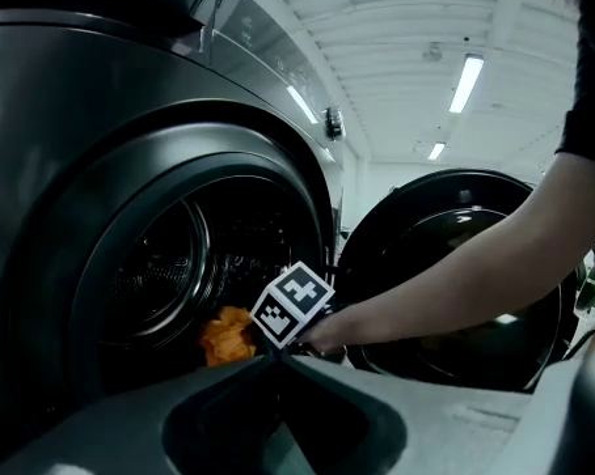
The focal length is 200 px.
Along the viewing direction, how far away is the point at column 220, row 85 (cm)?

11.4cm

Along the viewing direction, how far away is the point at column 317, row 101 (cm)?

27.1cm

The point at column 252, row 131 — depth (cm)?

16.1cm

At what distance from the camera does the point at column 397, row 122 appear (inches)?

132.5in

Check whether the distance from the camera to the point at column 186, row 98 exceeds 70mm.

yes

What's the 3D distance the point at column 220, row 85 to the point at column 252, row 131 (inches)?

2.0in

